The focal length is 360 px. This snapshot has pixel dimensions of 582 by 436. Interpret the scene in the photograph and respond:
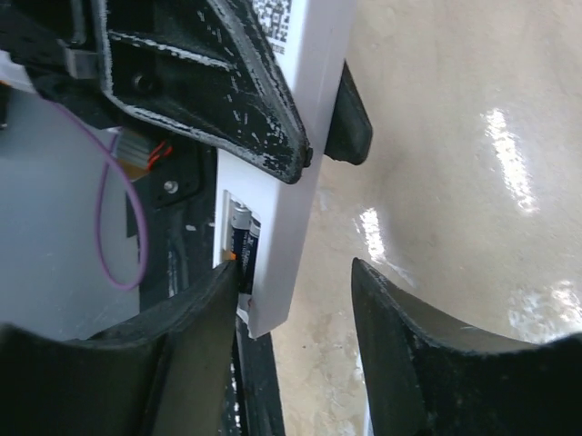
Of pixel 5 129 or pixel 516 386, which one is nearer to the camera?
pixel 516 386

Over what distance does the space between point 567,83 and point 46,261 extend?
583 mm

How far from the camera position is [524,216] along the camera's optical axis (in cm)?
22.5

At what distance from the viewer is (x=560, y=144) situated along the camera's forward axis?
0.730ft

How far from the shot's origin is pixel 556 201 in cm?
21.8

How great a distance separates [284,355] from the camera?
0.939ft

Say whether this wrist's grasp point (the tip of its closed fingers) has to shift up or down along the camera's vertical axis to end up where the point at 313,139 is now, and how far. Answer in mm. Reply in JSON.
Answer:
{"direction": "up", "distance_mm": 44}

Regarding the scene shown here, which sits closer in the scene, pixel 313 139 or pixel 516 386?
pixel 516 386

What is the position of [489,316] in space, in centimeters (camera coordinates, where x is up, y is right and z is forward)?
(-5.8, 12.0, 22.2)

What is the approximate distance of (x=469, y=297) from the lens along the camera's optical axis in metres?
0.230

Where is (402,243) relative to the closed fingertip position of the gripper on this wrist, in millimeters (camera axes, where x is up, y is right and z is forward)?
(3, 77, 109)

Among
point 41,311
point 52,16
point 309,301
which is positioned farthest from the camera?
point 41,311

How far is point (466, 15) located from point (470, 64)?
0.141ft

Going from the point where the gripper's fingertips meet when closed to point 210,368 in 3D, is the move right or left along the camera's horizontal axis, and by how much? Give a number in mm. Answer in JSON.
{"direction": "left", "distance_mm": 23}

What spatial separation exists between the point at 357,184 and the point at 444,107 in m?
0.085

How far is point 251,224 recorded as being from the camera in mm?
134

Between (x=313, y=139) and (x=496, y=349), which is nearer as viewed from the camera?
(x=496, y=349)

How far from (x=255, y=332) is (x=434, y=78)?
0.233m

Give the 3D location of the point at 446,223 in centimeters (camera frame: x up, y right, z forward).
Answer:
(0.0, 10.2, 24.7)

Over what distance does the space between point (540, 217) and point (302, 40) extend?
0.203 metres

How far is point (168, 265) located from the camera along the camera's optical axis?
14.14 inches

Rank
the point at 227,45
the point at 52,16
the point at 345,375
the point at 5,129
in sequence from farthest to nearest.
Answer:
the point at 5,129, the point at 345,375, the point at 52,16, the point at 227,45

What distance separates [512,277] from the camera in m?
0.221

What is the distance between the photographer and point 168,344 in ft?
0.220

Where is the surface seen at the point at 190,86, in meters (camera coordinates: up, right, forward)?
(0.045, -0.035, 0.117)

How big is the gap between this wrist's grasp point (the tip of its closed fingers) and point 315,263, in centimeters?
14.1

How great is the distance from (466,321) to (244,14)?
0.217m
